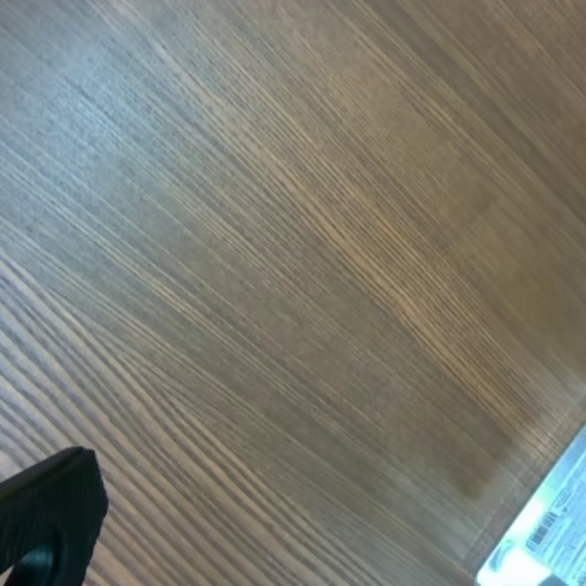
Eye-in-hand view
how far ahead along the gripper direction is the container at (x=567, y=543)
A rough figure will do.
=> Approximately 0.14 m.
Is the tool tip left of the container at (x=567, y=543)? Write 1 for yes and 0 for no.
=> 1
on the wrist cam picture how far up or down is the container at (x=567, y=543) from where the fingers aim
A rough figure will do.
=> Down 0.20 m.
